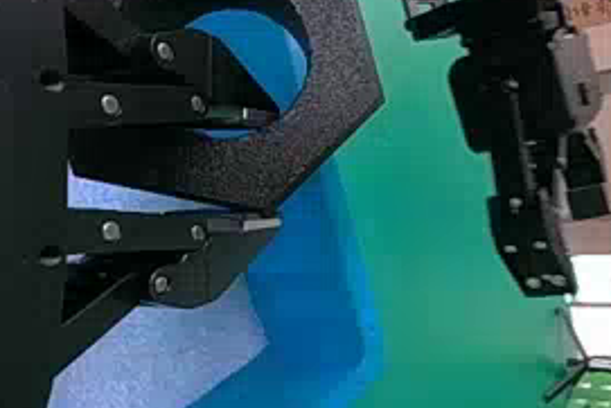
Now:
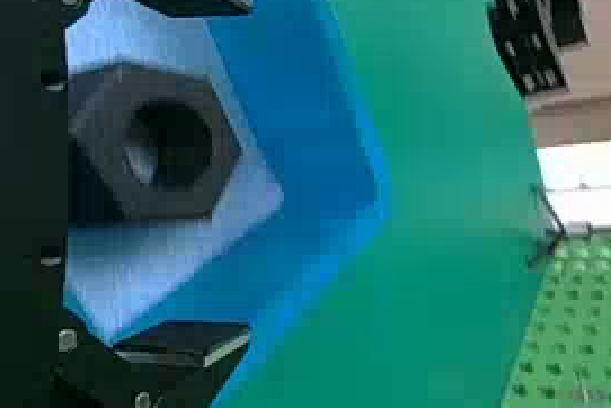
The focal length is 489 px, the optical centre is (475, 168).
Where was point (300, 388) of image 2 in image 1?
out of view
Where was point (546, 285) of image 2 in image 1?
out of view
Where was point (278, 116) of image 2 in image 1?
[272, 259]
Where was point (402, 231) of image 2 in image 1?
[404, 369]
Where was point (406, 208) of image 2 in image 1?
[412, 342]
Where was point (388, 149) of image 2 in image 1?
[398, 279]
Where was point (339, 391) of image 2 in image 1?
out of view
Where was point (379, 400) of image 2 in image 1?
out of view
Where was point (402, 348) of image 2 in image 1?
out of view
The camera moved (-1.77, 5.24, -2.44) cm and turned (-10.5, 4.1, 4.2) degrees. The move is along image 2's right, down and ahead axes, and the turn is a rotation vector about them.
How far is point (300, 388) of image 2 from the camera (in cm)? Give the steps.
Match in image 1: out of view, so can't triangulate
Depth by eye ≈ 41.7 cm
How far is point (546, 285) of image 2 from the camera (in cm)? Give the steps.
Match in image 1: out of view, so can't triangulate
Depth by eye ≈ 104.4 cm
